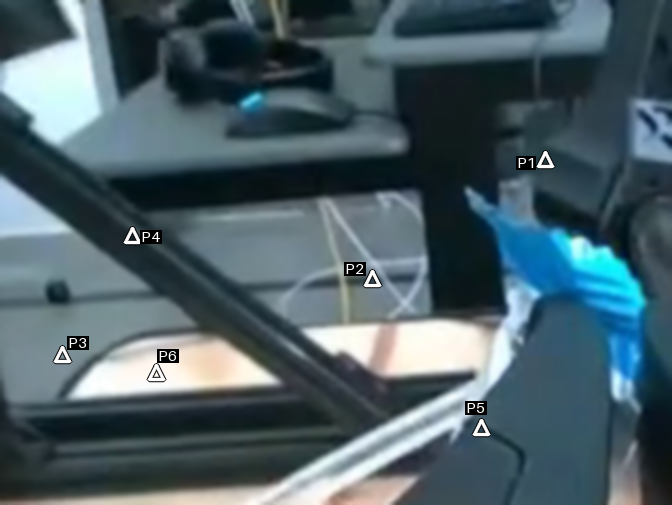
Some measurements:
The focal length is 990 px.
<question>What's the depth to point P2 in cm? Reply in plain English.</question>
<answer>Looks like 292.4 cm.</answer>
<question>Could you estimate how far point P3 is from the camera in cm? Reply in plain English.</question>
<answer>Its depth is about 285.8 cm.</answer>
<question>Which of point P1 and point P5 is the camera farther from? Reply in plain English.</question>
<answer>Point P1, it's more distant.</answer>
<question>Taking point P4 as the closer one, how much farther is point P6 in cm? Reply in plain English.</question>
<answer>Depth difference is 16.7 cm.</answer>
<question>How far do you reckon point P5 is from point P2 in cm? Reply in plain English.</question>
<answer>It comes to 285.1 cm.</answer>
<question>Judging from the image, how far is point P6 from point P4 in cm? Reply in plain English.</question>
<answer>Somewhere around 18.7 cm.</answer>
